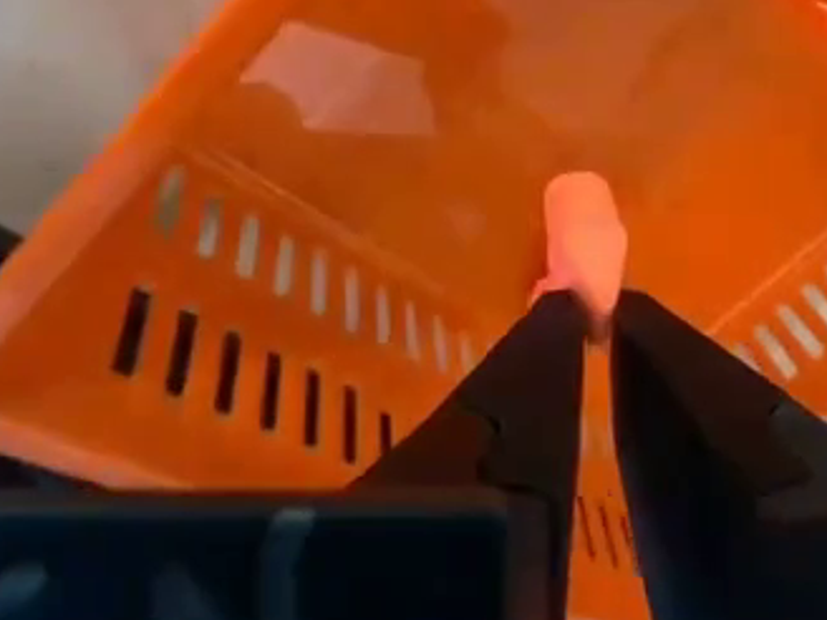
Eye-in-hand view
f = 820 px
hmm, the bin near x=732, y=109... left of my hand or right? right
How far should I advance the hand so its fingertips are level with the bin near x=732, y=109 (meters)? 0.058 meters
